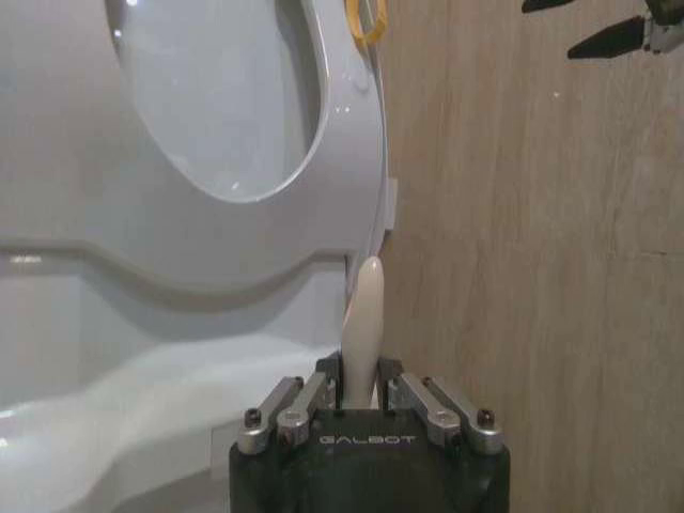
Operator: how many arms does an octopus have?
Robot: Eight
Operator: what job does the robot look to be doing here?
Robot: Probably handling or cleaning a toilet
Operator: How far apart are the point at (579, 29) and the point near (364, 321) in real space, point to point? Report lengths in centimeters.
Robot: 61.2 cm
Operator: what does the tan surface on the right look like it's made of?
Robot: Wood or wood-look tile
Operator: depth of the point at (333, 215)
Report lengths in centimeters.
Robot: 37.7 cm
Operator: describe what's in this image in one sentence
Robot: A black and silver robot gripper holds a smooth off-white object beside a glossy white toilet, with a tan wood-look surface on the right and part of another dark gripper at the top right.
